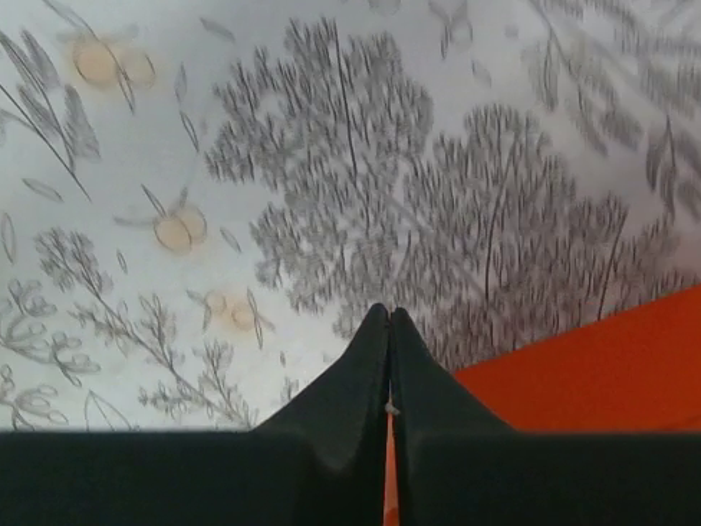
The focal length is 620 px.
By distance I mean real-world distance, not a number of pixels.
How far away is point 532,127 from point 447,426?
0.097 m

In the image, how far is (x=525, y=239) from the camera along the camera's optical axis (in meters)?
0.163

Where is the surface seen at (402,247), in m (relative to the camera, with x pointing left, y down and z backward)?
(-0.015, -0.004, -0.168)

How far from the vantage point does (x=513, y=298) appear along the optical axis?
169 millimetres

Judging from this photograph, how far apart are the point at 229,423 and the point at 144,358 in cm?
3.2

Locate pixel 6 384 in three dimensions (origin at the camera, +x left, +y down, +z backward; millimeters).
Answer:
(105, 37, -198)

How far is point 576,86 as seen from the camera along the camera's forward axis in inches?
5.82

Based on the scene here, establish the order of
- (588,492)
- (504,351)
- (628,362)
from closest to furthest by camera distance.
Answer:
(588,492) → (628,362) → (504,351)

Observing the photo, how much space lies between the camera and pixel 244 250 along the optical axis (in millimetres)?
173

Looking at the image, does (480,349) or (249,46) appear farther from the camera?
(480,349)

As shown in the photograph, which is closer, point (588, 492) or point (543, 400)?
point (588, 492)

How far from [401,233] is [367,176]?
0.059 feet

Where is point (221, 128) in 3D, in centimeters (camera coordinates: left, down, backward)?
(3.3, -3.5, -16.2)

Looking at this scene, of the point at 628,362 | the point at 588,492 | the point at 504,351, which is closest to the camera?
the point at 588,492

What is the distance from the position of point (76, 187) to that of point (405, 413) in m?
0.127

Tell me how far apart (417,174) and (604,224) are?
51mm

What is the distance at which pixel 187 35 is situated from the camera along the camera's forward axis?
0.155m

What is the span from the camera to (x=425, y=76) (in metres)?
0.152

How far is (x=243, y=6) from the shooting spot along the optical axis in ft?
0.496

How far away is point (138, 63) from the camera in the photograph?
15.9 cm

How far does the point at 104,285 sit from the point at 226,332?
37mm

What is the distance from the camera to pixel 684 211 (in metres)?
0.155
